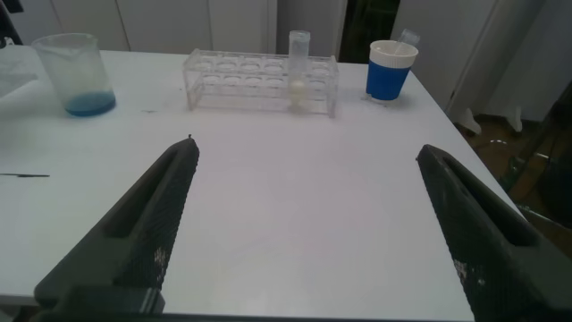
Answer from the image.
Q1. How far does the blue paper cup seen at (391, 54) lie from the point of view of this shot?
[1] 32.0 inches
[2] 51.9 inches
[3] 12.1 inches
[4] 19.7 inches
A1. 4

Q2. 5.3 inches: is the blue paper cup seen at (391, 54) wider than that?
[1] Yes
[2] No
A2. 2

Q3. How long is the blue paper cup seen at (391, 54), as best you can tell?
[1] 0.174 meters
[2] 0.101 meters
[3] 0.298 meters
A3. 2

